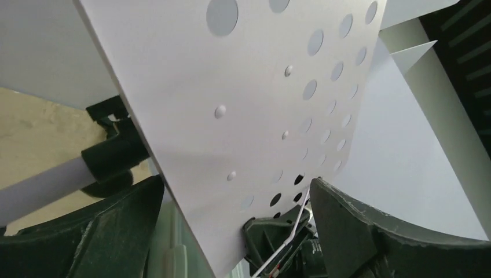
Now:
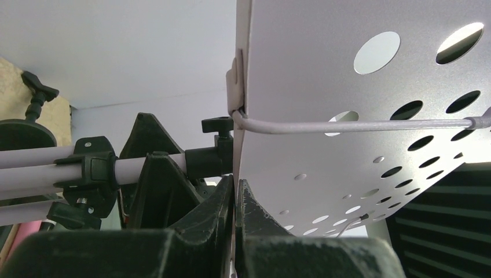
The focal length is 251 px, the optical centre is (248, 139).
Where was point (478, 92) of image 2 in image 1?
out of view
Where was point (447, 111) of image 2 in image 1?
out of view
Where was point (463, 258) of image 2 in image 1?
out of view
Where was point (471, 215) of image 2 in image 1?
out of view
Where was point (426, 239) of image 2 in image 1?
out of view
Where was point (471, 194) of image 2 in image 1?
out of view
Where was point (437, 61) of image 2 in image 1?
out of view
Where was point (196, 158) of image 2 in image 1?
moved
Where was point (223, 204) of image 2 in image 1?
on the gripper
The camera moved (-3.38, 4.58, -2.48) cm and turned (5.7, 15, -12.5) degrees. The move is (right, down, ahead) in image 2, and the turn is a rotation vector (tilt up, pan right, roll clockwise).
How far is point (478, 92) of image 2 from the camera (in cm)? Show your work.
Same point in image 1: out of view, so can't triangulate
Estimated depth ≈ 16.0 cm
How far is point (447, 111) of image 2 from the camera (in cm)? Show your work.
Same point in image 1: out of view, so can't triangulate
Estimated depth ≈ 16.7 cm
